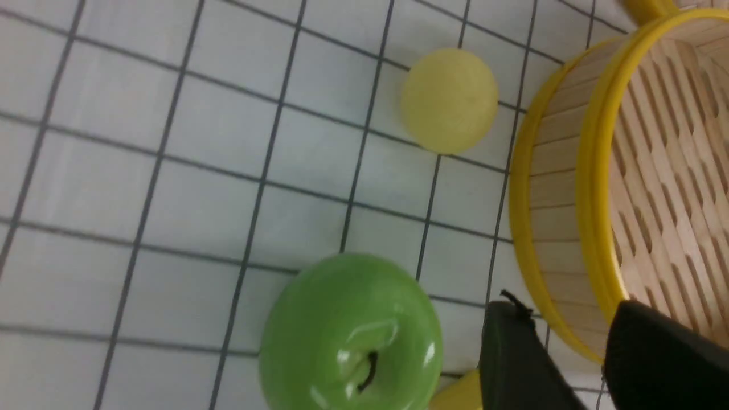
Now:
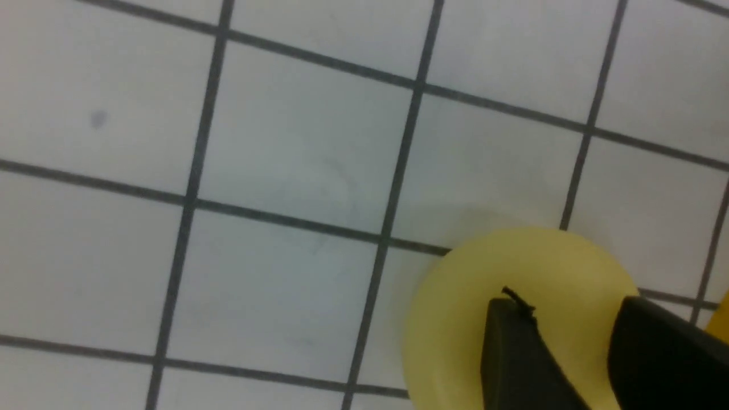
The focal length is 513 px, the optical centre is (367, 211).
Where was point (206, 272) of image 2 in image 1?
[297, 79]
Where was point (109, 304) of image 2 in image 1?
[253, 88]
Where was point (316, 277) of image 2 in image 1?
[347, 88]
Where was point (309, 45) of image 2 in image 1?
out of view
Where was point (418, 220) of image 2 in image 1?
[391, 67]
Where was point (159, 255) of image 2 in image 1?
[276, 68]
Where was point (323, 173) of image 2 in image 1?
[349, 39]
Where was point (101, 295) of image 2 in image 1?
[250, 84]
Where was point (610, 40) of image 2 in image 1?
out of view
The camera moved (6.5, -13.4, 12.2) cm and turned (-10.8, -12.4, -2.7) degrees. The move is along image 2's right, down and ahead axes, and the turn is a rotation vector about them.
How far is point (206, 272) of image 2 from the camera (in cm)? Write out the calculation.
In image 1: (297, 79)
Lens distortion: small
Without the rotation = (297, 79) rotated by (10.8, 12.4, 2.7) degrees = (417, -31)
Parallax in y = -31 - 272 = -303 px
Pixels from centre = -31 - 211 = -242 px
Depth = (focal length * move down - pixels from centre * move ahead) / parallax = (513 * (-13.4) - (-242) * 12.2) / (-303) = (-6874.2 - (-2952.4)) / (-303) = -3921.8 / (-303) = 12.9 cm
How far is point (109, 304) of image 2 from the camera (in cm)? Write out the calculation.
In image 1: (253, 88)
Lens distortion: small
Without the rotation = (253, 88) rotated by (10.8, 12.4, 2.7) degrees = (371, -19)
Parallax in y = -19 - 304 = -323 px
Pixels from centre = -19 - 211 = -230 px
Depth = (focal length * move down - pixels from centre * move ahead) / parallax = (513 * (-13.4) - (-230) * 12.2) / (-323) = (-6874.2 - (-2806)) / (-323) = -4068.2 / (-323) = 12.6 cm
